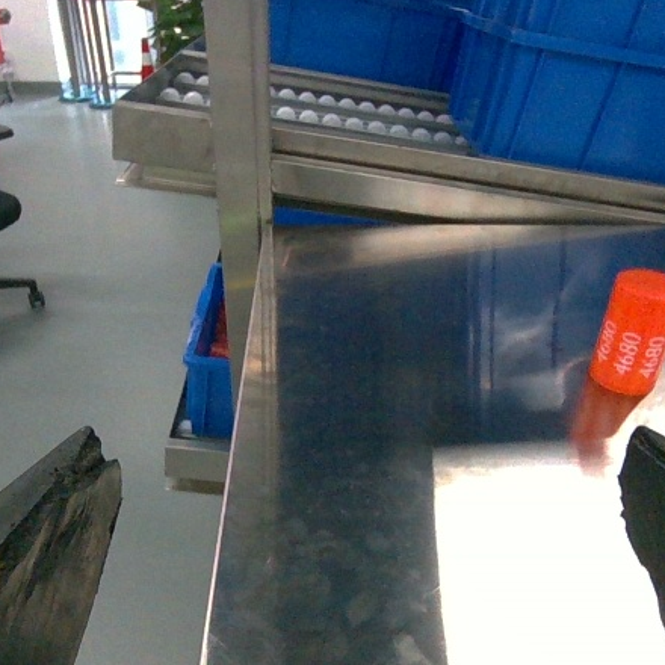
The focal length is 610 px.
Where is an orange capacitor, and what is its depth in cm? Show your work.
Position in the image: (647, 303)
Opposite edges: (617, 392), (657, 273)
Size in the image = √((657 - 617)² + (392 - 273)²) = 126 px
Physical size ≈ 9.2 cm
Distance = focal length × physical size / size in the image = 610 × 9.2 / 126 = 44.5 cm
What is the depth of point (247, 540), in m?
0.33
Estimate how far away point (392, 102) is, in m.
1.14
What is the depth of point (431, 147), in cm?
92.0
